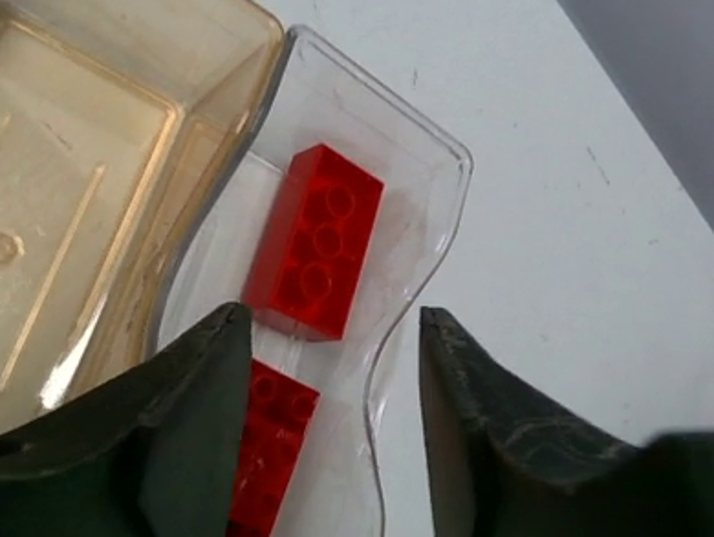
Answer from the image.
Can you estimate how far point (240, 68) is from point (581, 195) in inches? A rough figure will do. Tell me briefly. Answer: From point (581, 195) to point (240, 68) it is 9in.
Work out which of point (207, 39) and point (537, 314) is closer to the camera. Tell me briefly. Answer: For point (207, 39) versus point (537, 314), closer to the camera is point (207, 39).
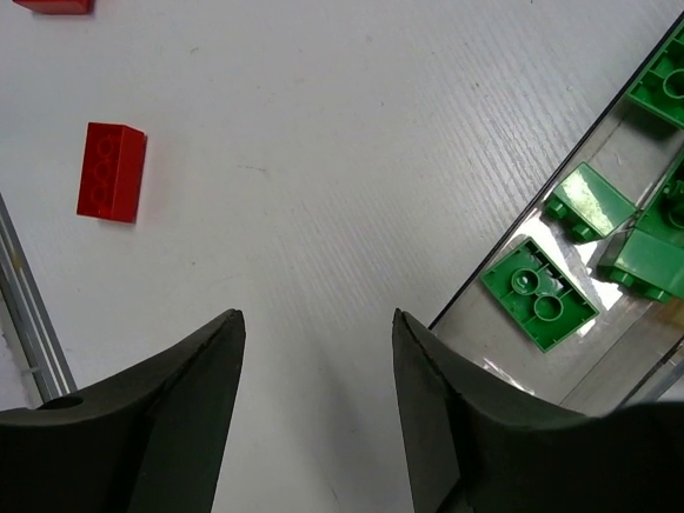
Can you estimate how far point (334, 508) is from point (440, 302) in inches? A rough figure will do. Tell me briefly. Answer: From point (440, 302) to point (334, 508) it is 6in.
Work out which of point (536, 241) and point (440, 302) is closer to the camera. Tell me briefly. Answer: For point (536, 241) versus point (440, 302), closer to the camera is point (536, 241).
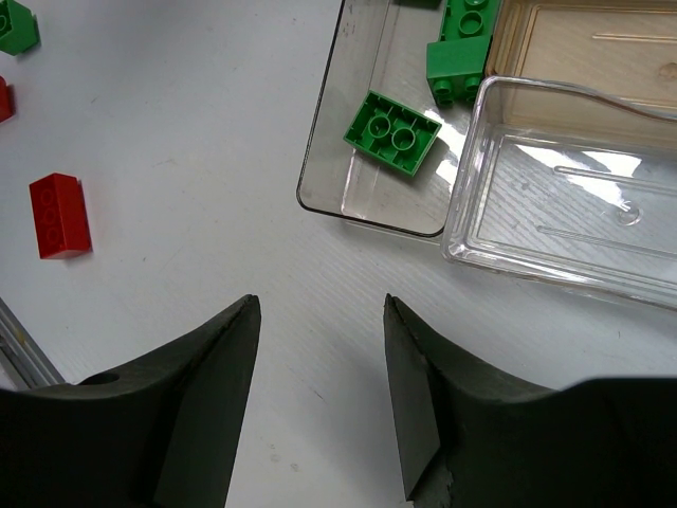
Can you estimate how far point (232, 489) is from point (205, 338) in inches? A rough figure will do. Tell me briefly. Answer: From point (205, 338) to point (232, 489) it is 9in.
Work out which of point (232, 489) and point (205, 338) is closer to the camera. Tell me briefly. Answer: For point (232, 489) versus point (205, 338), closer to the camera is point (205, 338).
